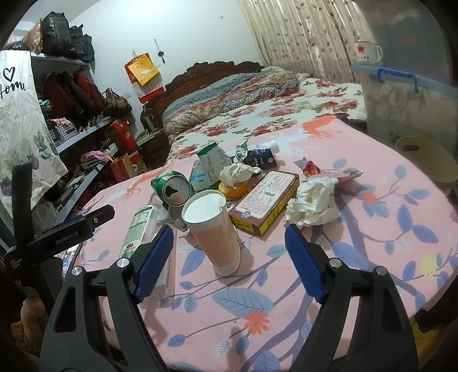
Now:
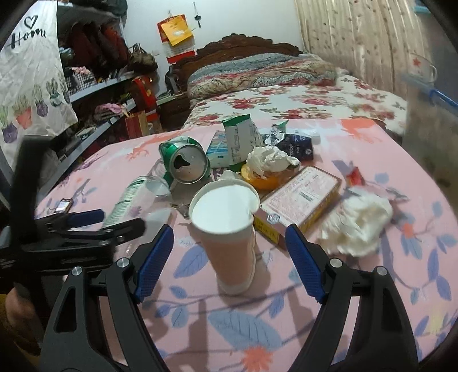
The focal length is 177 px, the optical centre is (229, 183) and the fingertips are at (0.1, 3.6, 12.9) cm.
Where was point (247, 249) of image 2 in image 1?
[226, 235]
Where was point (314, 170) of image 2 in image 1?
[274, 173]
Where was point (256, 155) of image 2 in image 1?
[225, 172]
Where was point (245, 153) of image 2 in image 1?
[218, 173]
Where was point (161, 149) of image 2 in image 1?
[152, 184]
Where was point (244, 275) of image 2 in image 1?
[230, 257]
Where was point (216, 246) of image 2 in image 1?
[201, 233]
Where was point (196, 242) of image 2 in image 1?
[193, 246]
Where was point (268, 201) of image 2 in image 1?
[240, 203]
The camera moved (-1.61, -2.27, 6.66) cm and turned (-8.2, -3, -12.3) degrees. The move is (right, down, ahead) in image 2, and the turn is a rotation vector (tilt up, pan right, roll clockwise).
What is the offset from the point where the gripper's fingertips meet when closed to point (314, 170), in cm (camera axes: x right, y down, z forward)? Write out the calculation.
Match in image 1: (274, 173)
Lens distortion: too large to triangulate
Estimated depth ≈ 22.4 cm
Right of the camera ≈ 11.8 cm
Down from the camera ≈ -1.8 cm
From the fingertips = (right, down, depth) - fingertips = (11.8, -1.8, 22.4) - (0.1, 3.6, 12.9) = (11.7, -5.4, 9.5) cm
Between the fingers? no
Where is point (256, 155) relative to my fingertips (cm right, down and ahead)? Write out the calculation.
Match in image 1: (225, 172)
Lens distortion: small
Corrected for the turn = (225, 172) rotated by (8.2, 3, 12.3) degrees = (239, 147)
Disparity in x = 239 - 256 = -17 px
Pixels from centre = 239 - 229 = 10 px
Depth = (focal length × move right - pixels from centre × move ahead) / disparity = (177 × (-1.61) - 10 × 6.66) / (-17) = (-284.97 - 66.6) / (-17) = -351.57 / (-17) = 20.7 cm
Right of the camera ≈ 3.3 cm
Down from the camera ≈ -3.4 cm
From the fingertips = (right, down, depth) - fingertips = (3.3, -3.4, 20.7) - (0.1, 3.6, 12.9) = (3.2, -7.0, 7.8) cm
Between the fingers? no
